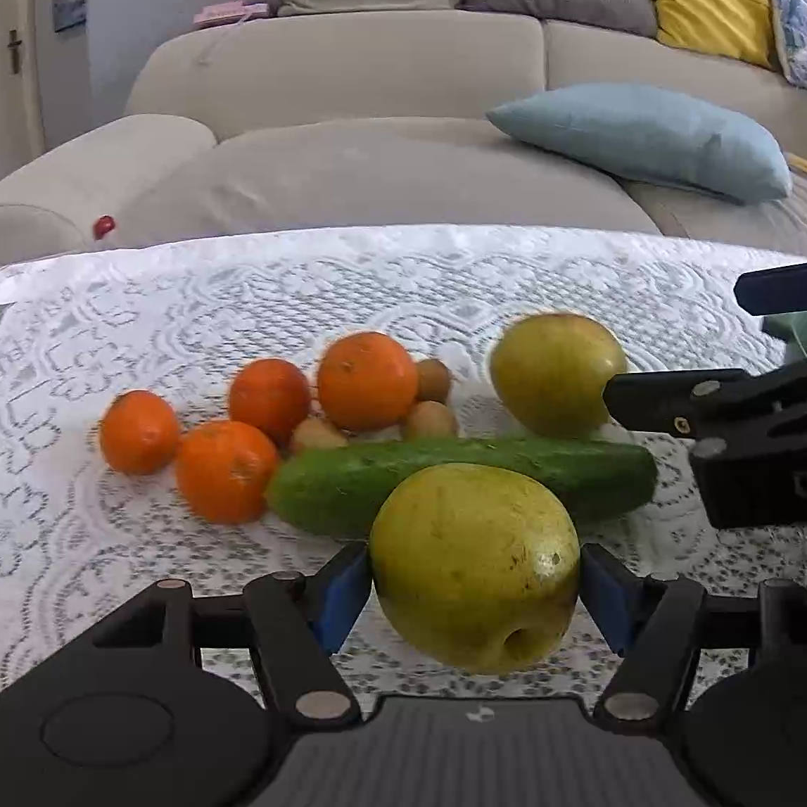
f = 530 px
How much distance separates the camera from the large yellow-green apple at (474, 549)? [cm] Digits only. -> 12.2
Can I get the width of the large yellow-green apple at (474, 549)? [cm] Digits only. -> 5.3
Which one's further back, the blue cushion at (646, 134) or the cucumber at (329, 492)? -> blue cushion
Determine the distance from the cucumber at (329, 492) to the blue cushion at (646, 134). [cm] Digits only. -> 67.7
